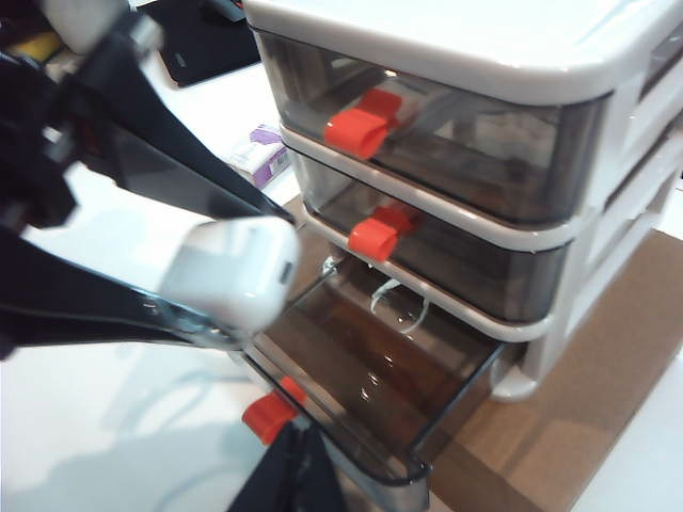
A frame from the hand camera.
Along the hand's own axes, what displacement gets it to the drawer at <504, 159> in cm? Reply in plain English. Should be 5.1 centimeters right, 3.3 centimeters up and 6.9 centimeters forward.
